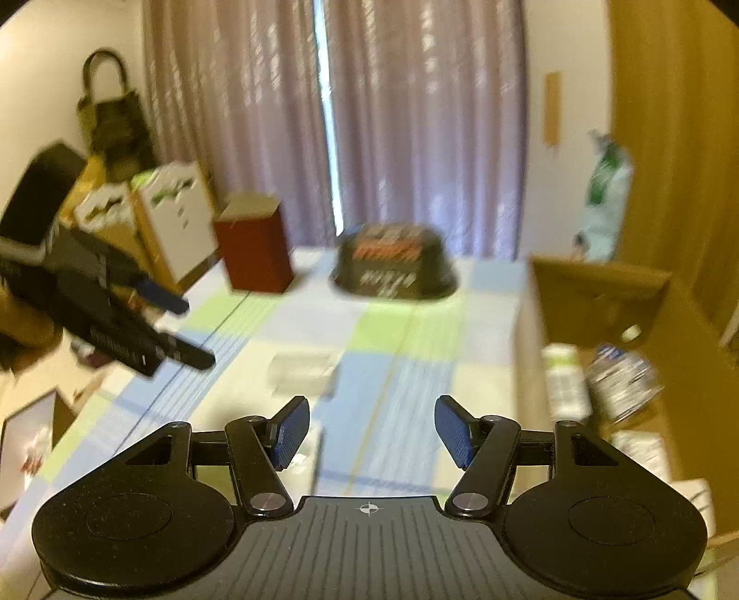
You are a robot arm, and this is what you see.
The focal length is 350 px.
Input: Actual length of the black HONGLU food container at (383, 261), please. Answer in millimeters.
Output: roughly 174 millimeters
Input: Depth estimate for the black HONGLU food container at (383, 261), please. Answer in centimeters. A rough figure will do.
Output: roughly 50 centimeters
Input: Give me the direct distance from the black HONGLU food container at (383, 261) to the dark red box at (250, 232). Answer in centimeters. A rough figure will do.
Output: roughly 21 centimeters
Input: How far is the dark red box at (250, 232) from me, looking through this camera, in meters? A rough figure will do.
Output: roughly 0.49 meters
